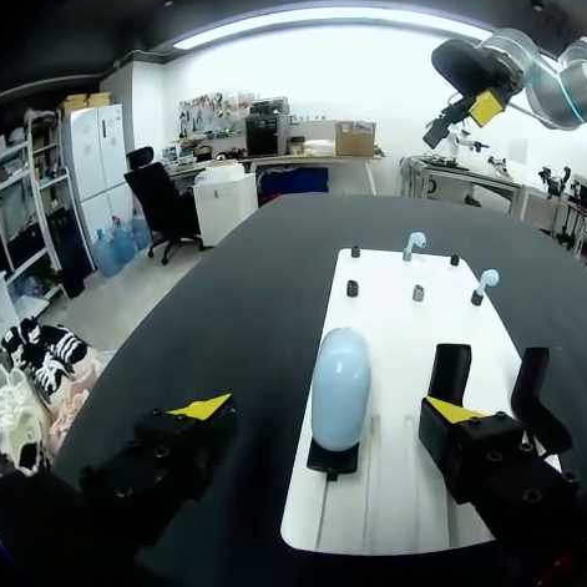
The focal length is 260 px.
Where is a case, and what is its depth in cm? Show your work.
Pixel: (340, 388)
Edge pixels: (310, 390), (369, 390)
Span in the image = 369 - 310 = 59 px
True span ≈ 2.3 cm
Depth = focal length × true span / span in the image = 260 × 2.3 / 59 = 10.1 cm
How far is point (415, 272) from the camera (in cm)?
27.4
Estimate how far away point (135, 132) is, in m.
2.025
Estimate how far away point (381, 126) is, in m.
2.416
